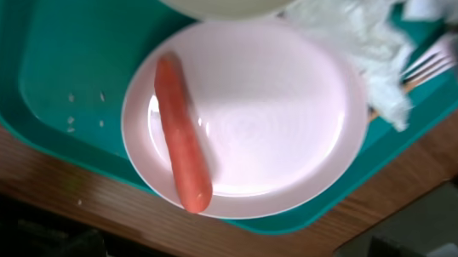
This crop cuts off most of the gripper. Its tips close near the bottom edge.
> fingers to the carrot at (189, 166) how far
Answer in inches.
5in
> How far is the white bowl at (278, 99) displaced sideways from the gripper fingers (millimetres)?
Right: 33mm
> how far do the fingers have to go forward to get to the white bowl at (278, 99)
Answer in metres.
0.14m
